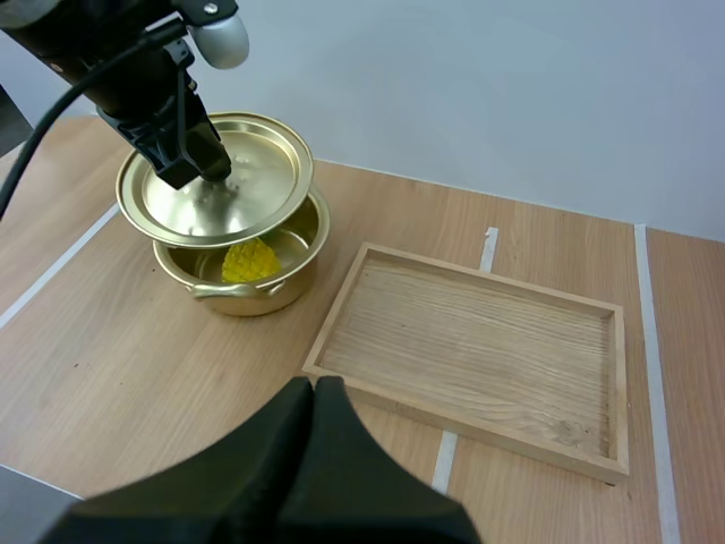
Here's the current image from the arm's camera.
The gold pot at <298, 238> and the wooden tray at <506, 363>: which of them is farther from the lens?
the gold pot
